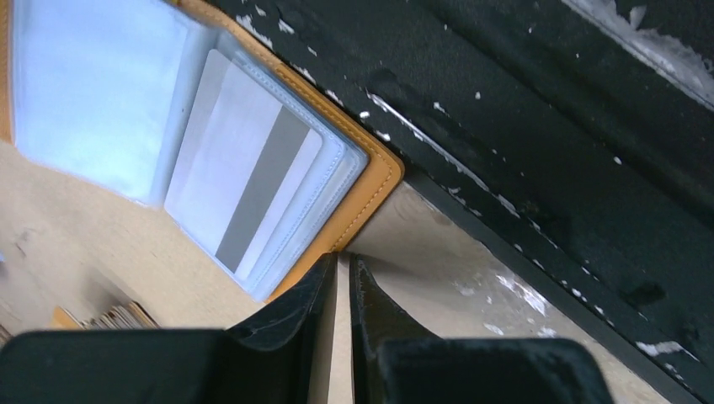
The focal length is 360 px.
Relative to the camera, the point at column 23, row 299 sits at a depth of 31.3 cm.
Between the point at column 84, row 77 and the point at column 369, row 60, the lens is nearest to the point at column 369, row 60.
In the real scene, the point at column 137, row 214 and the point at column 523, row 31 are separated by 20.4 cm, point to point.
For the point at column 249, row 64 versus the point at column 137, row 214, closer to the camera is the point at column 249, row 64.
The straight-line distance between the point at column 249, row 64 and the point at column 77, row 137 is 9.1 cm.
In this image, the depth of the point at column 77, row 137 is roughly 15.5 cm.
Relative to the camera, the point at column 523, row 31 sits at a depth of 9.4 cm.
